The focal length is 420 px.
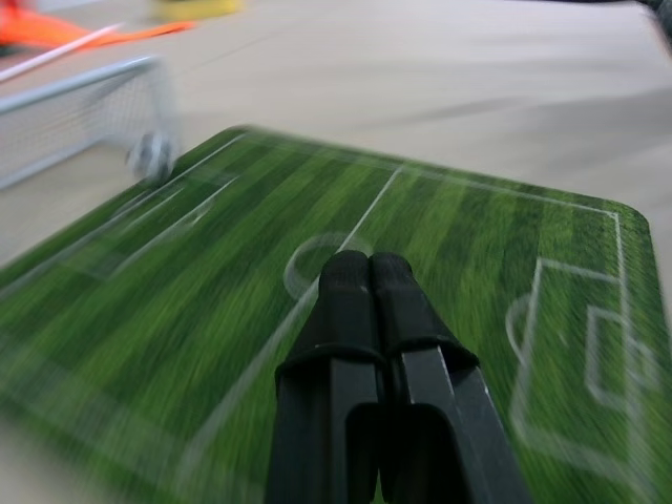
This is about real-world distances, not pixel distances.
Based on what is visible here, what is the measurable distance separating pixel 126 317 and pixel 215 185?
3.58 inches

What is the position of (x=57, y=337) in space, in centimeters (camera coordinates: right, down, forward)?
(-9.0, 2.7, 13.2)

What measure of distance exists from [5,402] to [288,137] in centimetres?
19.2

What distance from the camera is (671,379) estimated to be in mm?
122

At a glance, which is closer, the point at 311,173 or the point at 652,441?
the point at 652,441

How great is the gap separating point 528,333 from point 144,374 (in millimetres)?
119

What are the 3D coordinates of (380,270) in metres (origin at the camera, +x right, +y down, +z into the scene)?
(0.009, 0.004, 0.087)

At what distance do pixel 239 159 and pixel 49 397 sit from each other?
0.15 metres

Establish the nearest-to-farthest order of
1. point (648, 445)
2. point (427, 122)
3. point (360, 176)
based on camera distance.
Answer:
1. point (648, 445)
2. point (360, 176)
3. point (427, 122)

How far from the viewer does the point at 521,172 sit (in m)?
0.22

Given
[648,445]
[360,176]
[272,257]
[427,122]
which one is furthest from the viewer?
[427,122]

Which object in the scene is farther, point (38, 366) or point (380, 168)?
point (380, 168)

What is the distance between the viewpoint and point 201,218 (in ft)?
0.61

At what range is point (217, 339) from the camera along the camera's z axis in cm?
13.0

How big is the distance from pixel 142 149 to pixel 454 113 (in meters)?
0.20

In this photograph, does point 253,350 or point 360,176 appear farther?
point 360,176

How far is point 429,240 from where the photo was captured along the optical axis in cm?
17.2

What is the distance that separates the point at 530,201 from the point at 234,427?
162 millimetres

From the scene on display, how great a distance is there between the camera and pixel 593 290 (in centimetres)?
14.8

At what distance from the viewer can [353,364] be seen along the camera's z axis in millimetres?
63

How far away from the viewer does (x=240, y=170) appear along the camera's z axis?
221mm

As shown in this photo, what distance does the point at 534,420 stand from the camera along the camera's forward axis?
10.9cm

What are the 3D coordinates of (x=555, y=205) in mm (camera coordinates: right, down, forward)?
(102, -23, 191)
